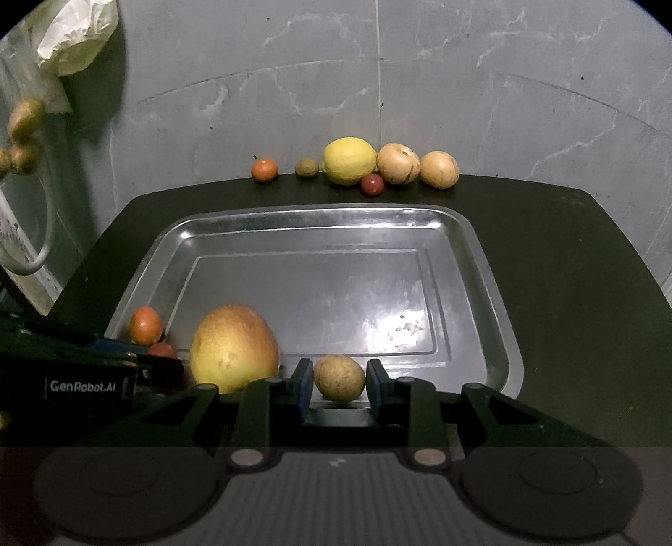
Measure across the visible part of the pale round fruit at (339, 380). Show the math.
Real size ≈ 2.4 cm
Endpoints: (339, 355), (339, 403)
Size in the image = 403 − 355 = 48 px
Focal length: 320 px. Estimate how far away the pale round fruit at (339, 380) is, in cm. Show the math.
Depth = focal length × real size ÷ size in the image = 320 × 2.4 ÷ 48 = 16.0 cm
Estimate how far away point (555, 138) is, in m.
0.29
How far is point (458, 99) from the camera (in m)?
0.28
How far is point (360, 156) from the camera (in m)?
0.30
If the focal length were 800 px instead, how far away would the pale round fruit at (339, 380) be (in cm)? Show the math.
Depth = focal length × real size ÷ size in the image = 800 × 2.4 ÷ 48 = 40.0 cm
